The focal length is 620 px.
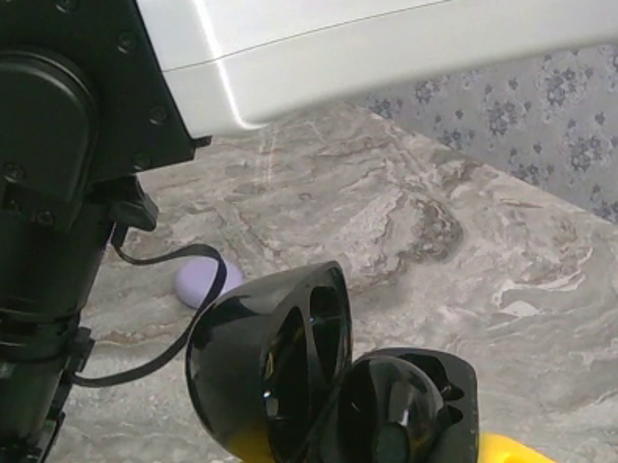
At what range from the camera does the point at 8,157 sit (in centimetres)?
18.3

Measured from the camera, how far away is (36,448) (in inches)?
10.14

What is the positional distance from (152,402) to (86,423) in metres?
0.039

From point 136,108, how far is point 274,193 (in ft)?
1.400

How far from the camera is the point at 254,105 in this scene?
0.633ft

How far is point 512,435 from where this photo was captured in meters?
0.401

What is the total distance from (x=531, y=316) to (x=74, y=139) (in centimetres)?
42.6

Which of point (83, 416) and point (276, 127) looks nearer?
point (83, 416)

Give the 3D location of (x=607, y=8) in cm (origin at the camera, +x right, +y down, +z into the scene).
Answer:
(8.9, -6.7, 17.5)

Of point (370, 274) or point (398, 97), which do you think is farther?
point (398, 97)

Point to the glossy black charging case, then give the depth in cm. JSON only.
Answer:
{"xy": [393, 443], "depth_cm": 6.7}

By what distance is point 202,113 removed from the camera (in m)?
0.192

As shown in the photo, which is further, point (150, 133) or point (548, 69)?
point (548, 69)

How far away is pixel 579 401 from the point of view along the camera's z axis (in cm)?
43.4

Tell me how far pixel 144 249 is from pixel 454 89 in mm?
484

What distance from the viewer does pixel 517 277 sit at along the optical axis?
550mm

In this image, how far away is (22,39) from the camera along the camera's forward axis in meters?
0.177

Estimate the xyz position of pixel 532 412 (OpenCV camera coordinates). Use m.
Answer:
(0.160, 0.129, 0.421)
